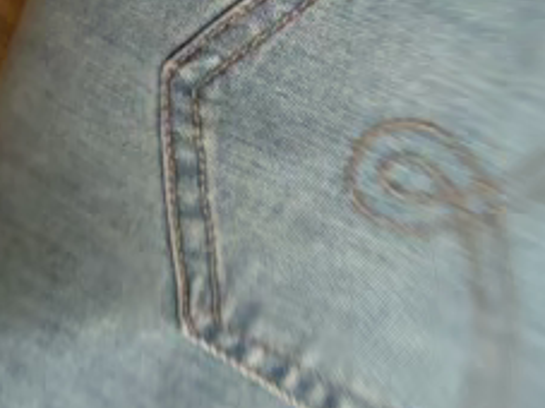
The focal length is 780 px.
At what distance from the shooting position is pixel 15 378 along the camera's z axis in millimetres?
216

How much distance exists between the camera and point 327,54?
0.707 ft

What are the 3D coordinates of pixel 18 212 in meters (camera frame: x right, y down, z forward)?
(-0.068, 0.002, 0.202)

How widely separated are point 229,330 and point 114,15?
0.098 meters

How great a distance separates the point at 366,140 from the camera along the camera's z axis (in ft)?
0.748

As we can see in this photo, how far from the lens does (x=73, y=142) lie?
0.200 m

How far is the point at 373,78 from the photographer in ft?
0.730

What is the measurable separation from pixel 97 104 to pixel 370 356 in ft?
0.385

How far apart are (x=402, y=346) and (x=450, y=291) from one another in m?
0.022

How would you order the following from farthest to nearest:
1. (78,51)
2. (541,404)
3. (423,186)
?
(541,404), (423,186), (78,51)

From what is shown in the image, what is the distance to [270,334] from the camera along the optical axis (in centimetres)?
23.8

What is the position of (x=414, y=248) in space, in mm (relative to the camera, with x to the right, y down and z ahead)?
(41, 13, 245)

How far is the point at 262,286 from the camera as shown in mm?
232

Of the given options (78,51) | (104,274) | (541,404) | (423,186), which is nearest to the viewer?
(78,51)

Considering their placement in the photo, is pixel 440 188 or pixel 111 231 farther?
pixel 440 188

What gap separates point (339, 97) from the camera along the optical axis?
221 mm

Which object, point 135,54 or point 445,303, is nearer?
point 135,54

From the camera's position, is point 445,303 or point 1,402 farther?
point 445,303

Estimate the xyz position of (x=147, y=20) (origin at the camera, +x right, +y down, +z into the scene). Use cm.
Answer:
(-3.2, -4.7, 19.6)

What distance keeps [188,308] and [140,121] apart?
0.058m

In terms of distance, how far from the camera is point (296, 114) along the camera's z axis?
218mm

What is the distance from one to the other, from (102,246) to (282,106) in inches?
2.45

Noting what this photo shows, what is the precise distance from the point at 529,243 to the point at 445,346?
0.134 feet
